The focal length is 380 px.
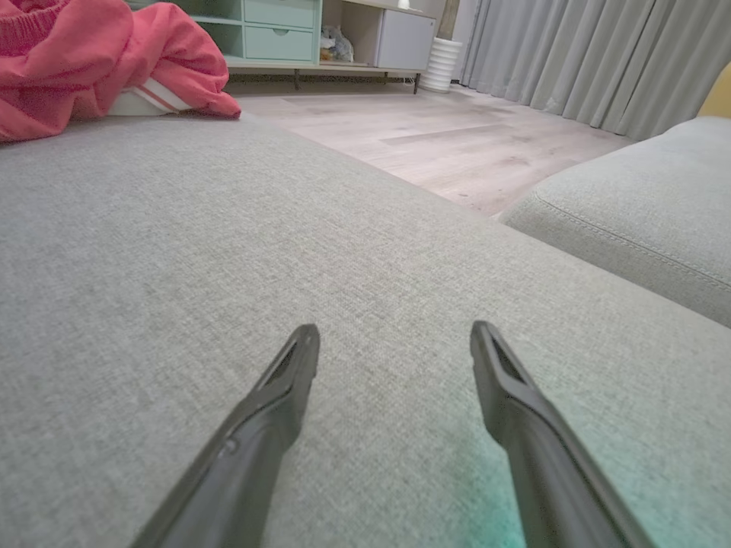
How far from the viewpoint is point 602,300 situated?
0.178 meters

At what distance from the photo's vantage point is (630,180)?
1.482ft

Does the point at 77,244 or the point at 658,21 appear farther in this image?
the point at 658,21

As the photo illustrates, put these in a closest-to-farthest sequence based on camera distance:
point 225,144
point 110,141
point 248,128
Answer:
point 110,141
point 225,144
point 248,128

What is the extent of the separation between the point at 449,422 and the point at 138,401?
0.084 metres

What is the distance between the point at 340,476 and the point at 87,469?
0.188 ft

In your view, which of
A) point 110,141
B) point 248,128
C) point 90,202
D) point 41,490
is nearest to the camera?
point 41,490

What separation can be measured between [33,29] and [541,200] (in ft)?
1.534

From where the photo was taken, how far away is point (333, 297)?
0.144 meters

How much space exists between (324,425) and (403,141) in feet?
6.069

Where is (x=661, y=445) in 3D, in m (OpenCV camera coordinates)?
(0.090, 0.052, 0.103)

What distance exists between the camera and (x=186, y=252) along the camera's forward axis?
158mm

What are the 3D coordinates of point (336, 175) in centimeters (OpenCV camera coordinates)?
(-2.0, -6.8, 26.7)

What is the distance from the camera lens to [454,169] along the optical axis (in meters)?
1.573

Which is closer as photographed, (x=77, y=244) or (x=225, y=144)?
(x=77, y=244)

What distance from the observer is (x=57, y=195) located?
0.189 m

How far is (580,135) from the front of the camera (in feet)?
8.464

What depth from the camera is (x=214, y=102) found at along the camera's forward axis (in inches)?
13.80

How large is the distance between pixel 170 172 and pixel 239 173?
38 mm

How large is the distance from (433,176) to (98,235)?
141.1cm

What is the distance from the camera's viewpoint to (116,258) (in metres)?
0.151

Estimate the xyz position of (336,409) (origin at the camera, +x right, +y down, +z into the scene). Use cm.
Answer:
(-0.8, 3.8, 10.2)

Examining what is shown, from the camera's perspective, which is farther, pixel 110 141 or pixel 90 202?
pixel 110 141
